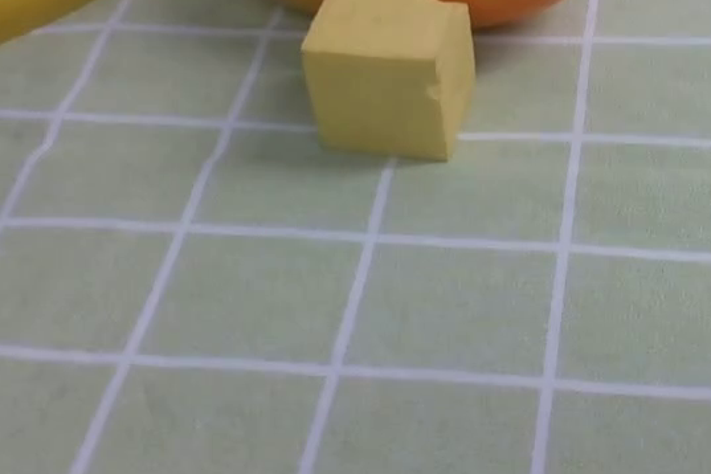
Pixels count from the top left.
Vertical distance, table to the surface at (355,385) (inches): 0
